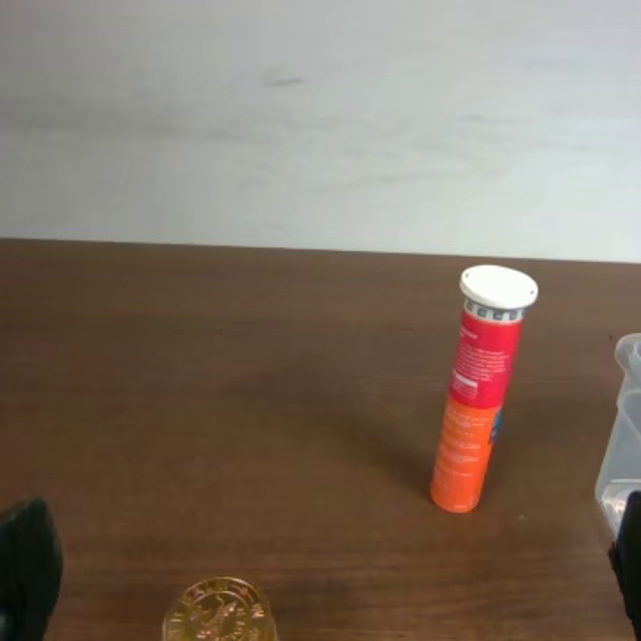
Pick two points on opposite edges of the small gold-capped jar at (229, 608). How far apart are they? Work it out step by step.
Real span ≈ 4.5 cm
Opposite edges: (170, 608), (269, 608)
Span in the image = 269 − 170 = 99 px
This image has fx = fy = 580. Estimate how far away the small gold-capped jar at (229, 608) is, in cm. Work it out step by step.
Depth = focal length × real span / span in the image = 580 × 4.5 / 99 = 26.4 cm
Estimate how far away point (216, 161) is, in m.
0.582
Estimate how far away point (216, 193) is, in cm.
59.8
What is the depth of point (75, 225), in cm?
61.3
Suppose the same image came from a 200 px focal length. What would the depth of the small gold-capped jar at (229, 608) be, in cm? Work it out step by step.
Depth = focal length × real span / span in the image = 200 × 4.5 / 99 = 9.1 cm
